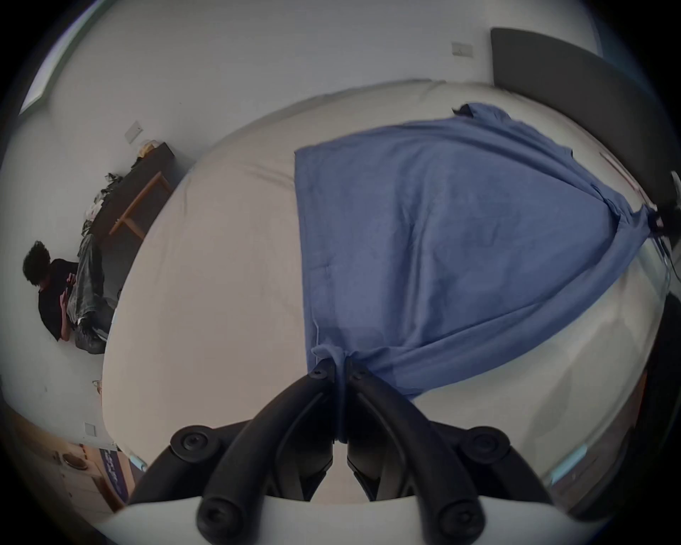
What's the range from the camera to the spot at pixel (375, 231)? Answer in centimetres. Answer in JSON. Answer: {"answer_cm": 20.6}
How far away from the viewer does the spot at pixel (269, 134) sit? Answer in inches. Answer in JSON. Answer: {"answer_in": 23.0}
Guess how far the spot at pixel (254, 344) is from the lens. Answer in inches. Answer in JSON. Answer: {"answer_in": 7.2}
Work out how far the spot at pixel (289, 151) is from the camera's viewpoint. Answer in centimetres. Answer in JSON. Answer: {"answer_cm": 42.1}
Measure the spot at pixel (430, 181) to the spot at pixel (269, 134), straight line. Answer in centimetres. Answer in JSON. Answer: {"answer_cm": 64.4}
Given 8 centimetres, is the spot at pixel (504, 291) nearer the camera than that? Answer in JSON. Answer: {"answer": false}
